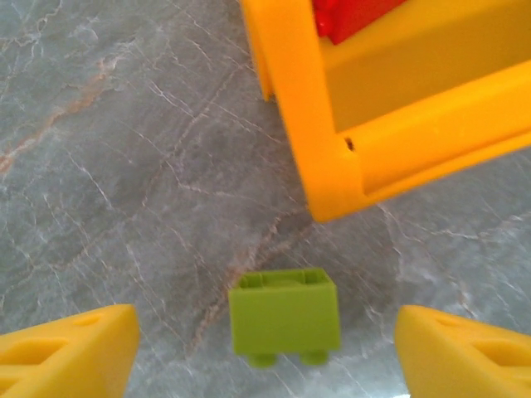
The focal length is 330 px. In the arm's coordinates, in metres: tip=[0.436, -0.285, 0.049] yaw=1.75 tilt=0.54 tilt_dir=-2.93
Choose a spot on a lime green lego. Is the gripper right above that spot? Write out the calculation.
Lime green lego: at (284, 313)
Spot straight below the gripper: (265, 319)
Offset right in the picture ≈ 0.005 m
Offset up in the picture ≈ 0.002 m
Picture right, in the arm's axes = (cos(yaw), sin(yaw)) = (cos(1.75), sin(1.75)) = (-0.178, 0.984)
Picture up, in the arm's axes = (-sin(yaw), cos(yaw)) = (-0.984, -0.178)
Move = offset right × picture right + offset up × picture up = 0.005 × (-0.178, 0.984) + 0.002 × (-0.984, -0.178) = (-0.003, 0.005) m
Target = tip + move = (0.436, -0.285) + (-0.003, 0.005) = (0.433, -0.280) m
Length of the move = √((-0.003)² + 0.005²) = 0.006 m
Lined up (within 0.02 m)? 0.006 < 0.02, so yes
